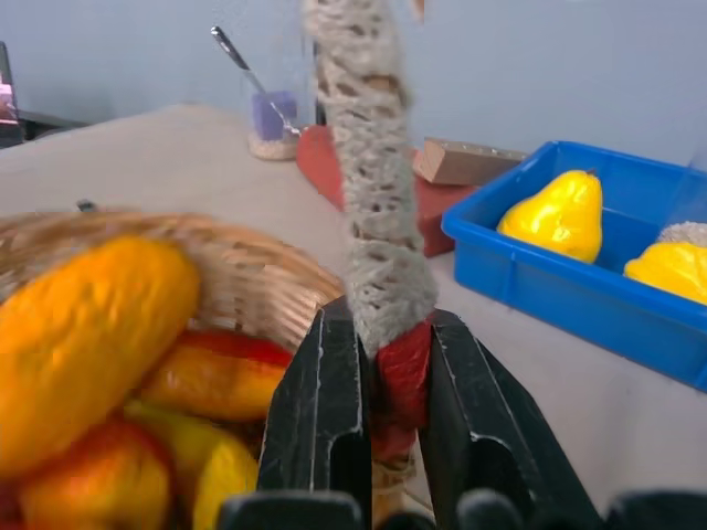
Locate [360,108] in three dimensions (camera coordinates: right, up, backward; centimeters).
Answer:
(0.1, 2.2, -6.2)

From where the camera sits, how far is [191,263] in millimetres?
197

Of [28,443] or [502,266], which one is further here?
[502,266]

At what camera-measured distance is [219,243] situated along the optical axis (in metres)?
0.202

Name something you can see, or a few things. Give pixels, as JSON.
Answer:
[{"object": "red band", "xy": [404, 371]}]

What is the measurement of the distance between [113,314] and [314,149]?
374 millimetres

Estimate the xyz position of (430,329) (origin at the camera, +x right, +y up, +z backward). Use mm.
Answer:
(14, -11, -76)

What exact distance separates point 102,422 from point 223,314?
0.076 metres

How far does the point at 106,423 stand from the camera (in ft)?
0.509

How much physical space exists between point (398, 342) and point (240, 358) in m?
0.152

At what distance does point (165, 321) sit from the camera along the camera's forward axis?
0.175m

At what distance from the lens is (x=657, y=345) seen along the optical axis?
0.841 feet

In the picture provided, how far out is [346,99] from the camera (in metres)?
0.062

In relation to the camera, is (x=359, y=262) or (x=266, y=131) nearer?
(x=359, y=262)

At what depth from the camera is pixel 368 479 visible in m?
0.061

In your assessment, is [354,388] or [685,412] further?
[685,412]

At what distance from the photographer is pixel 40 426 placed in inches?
5.23

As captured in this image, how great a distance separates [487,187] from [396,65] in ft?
1.053
